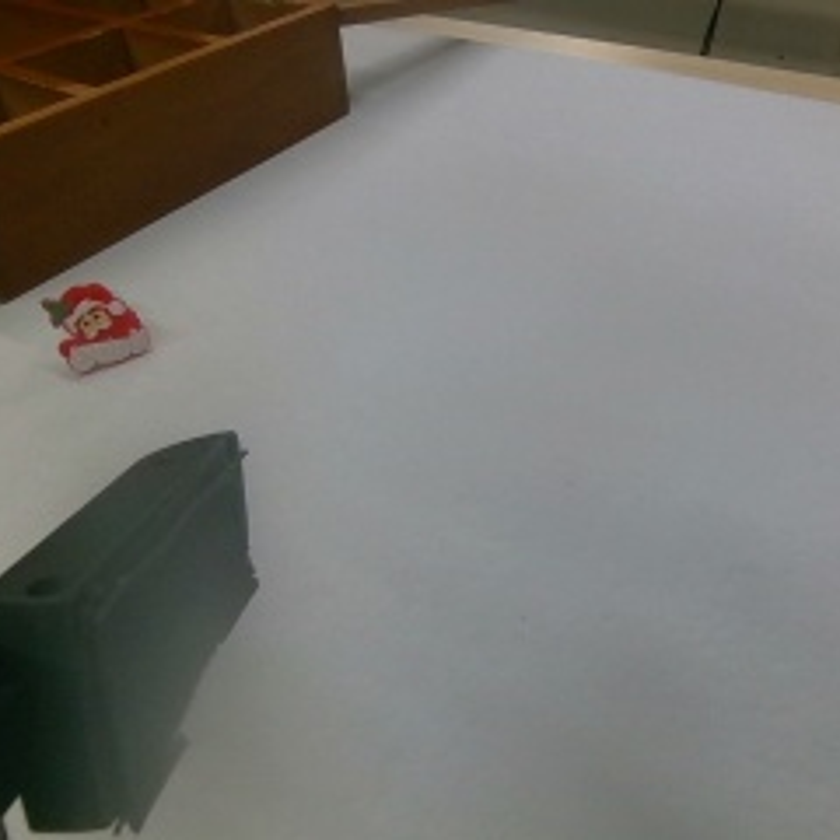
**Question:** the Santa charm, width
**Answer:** 2.0 cm.

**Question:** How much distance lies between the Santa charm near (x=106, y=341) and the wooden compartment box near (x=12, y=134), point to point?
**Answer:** 7.8 cm.

